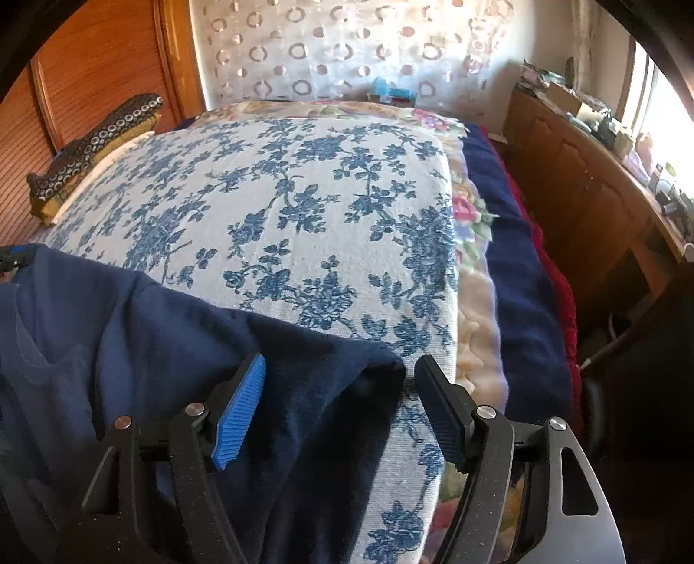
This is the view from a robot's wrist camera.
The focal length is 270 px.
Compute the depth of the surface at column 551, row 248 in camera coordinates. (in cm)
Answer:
About 104.4 cm.
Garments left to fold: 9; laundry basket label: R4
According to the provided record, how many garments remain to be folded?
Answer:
9 garments
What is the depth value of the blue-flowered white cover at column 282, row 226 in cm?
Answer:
About 18.9 cm.
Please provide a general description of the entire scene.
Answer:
The photo shows a bed with a white cover patterned with blue flowers, on which a dark blue cloth lies near the black gripper jaws. Folded textiles rest at the left side of the bed, beside a wooden panelled surface. A wooden cabinet with a cluttered top stands along the right side near a bright window.
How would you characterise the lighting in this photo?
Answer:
Bright light enters from the right, while the lower right corner is dark.
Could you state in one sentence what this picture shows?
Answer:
The picture shows a gripper positioned over a dark blue cloth on a bed in a furnished bedroom.
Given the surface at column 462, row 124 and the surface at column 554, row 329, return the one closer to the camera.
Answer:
Looks like the surface at column 554, row 329.
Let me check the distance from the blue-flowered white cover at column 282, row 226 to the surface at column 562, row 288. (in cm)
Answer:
Around 58.4 cm, point to point.
